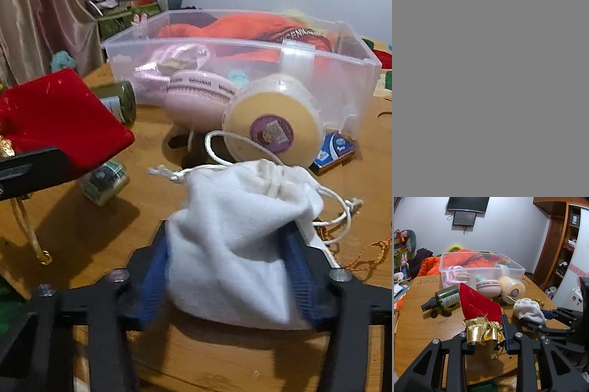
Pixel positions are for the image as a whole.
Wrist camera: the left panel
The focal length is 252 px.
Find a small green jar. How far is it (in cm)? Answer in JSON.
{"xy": [105, 182], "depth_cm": 16.5}
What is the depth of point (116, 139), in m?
0.13
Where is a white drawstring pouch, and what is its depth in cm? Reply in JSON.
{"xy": [243, 241], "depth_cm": 9.6}
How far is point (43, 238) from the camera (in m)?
0.14
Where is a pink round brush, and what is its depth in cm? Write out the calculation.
Position in the image: (198, 95)
Endpoints: (184, 126), (209, 72)
Size in the image = sqrt((209 - 184)^2 + (126 - 72)^2) = 60 px
True size ≈ 4.3 cm
Depth = focal length * true size / size in the image = 252 * 4.3 / 60 = 18.1 cm
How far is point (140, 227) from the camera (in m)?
0.15
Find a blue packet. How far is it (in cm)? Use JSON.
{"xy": [336, 148], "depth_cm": 19.1}
